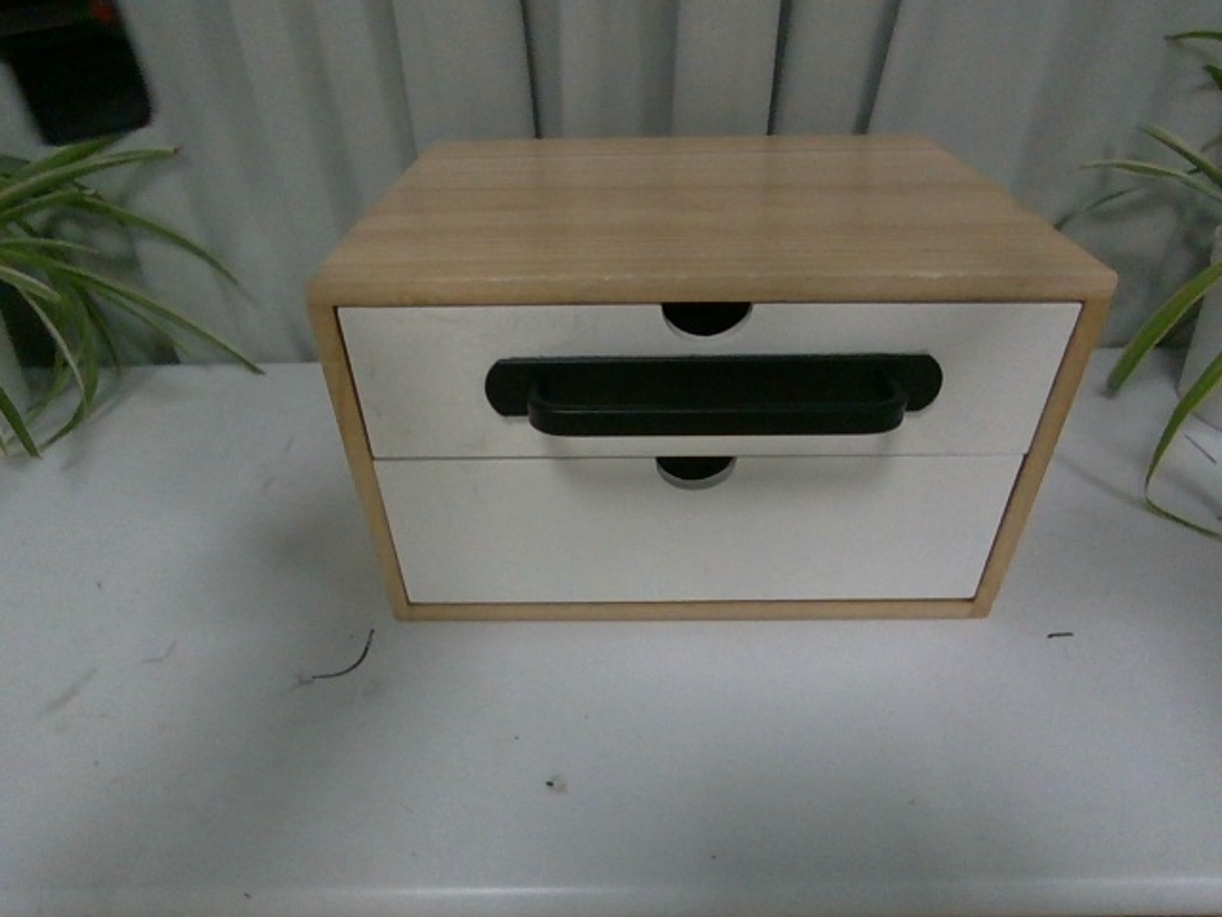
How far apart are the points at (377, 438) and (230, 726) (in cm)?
18.8
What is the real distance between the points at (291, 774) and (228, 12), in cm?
50.7
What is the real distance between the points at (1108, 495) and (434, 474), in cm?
47.9
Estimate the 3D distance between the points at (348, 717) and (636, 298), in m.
0.27
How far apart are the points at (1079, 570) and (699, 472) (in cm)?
28.4
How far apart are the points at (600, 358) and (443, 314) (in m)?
0.07
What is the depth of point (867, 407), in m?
0.33
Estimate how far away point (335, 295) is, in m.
0.32
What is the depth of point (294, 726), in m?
0.39
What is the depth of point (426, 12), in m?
0.51
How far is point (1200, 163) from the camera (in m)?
0.57
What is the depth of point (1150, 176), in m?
0.57
